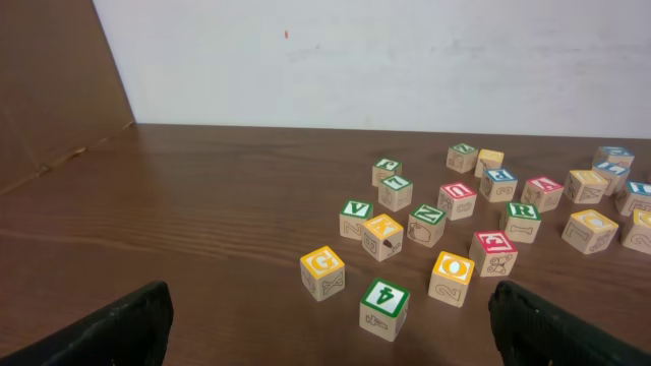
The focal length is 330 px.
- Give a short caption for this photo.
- Alphabet blocks scattered on a brown tabletop
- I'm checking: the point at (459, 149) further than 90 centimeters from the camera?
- no
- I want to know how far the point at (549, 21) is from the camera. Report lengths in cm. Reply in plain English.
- Seen from the camera, the point at (549, 21) lies at a depth of 48.2 centimeters.
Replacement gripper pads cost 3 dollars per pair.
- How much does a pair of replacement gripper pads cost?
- 3 dollars
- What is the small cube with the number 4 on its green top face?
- A toy block
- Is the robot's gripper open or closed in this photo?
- Open
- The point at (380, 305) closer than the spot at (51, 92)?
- yes
